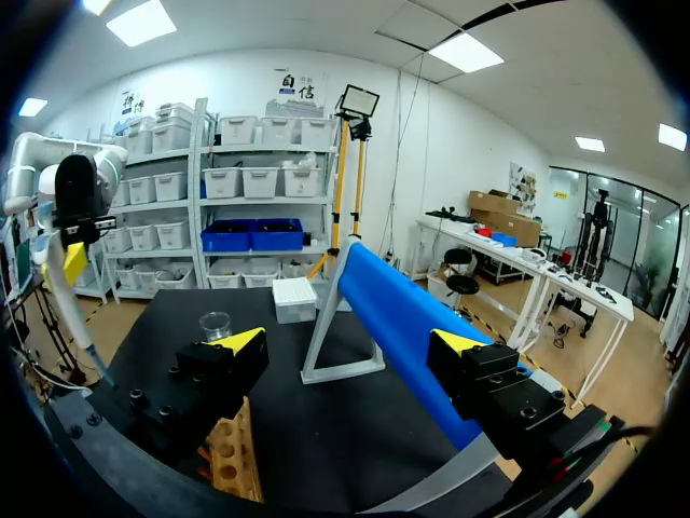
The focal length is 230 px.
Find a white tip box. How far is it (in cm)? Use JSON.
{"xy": [293, 299], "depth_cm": 53.9}
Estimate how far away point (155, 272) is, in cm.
149.4
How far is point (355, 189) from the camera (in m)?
2.354
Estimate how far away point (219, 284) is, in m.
1.666
